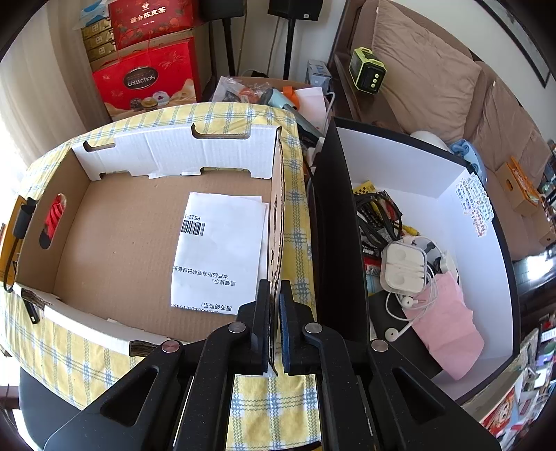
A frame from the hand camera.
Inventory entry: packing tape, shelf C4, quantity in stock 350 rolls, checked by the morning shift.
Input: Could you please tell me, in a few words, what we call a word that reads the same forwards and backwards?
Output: It is called a palindrome
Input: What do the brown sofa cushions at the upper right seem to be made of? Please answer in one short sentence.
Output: They seem to be made of fabric.
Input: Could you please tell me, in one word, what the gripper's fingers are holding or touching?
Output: Box
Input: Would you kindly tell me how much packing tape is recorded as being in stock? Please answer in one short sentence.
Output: The entry records 350 rolls of packing tape in stock.
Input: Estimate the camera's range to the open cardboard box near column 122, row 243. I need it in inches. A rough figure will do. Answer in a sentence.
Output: The camera depth at the open cardboard box near column 122, row 243 is 7in.
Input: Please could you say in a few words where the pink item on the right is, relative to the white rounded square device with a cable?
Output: Next to it, just below
